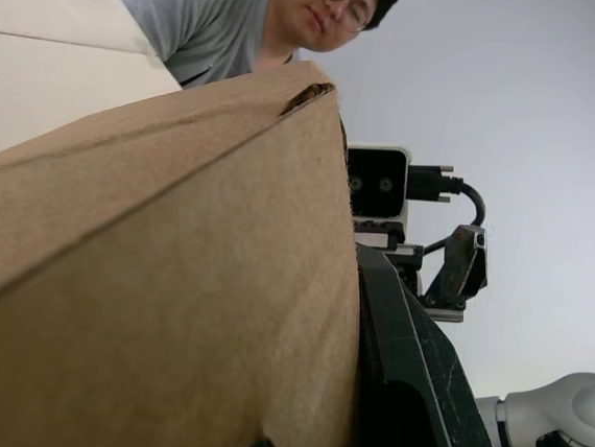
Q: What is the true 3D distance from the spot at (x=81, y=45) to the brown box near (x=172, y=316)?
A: roughly 47.2cm
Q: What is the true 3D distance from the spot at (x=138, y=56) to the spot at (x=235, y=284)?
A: roughly 59.5cm
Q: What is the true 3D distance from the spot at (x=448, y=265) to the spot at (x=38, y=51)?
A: roughly 36.7cm
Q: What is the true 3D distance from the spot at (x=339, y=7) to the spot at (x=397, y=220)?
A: roughly 66.4cm
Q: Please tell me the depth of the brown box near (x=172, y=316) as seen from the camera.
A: roughly 4.7cm
